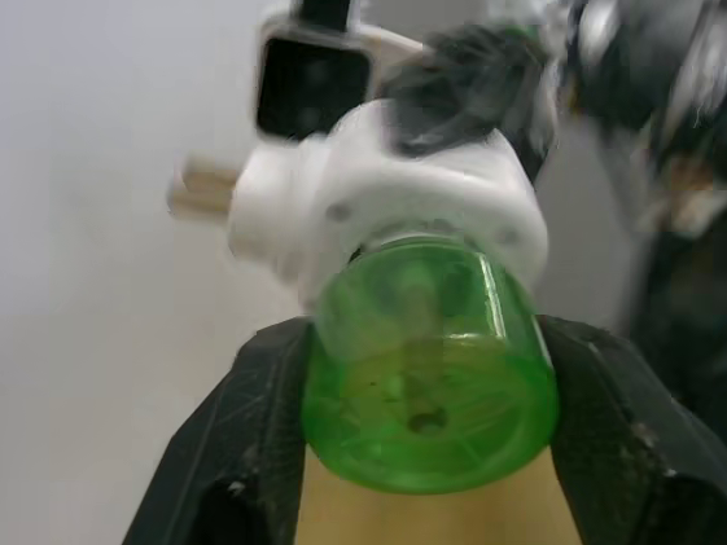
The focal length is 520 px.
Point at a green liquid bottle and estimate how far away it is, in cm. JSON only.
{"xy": [430, 396], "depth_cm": 8.1}
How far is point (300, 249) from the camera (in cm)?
11.8
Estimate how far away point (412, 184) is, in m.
0.101
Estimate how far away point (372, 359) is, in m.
0.078
